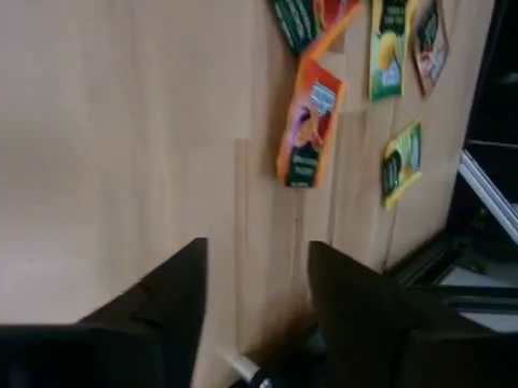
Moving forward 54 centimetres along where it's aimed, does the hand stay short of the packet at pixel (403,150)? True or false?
False
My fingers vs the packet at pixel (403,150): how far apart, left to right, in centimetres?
Right 14.8 centimetres
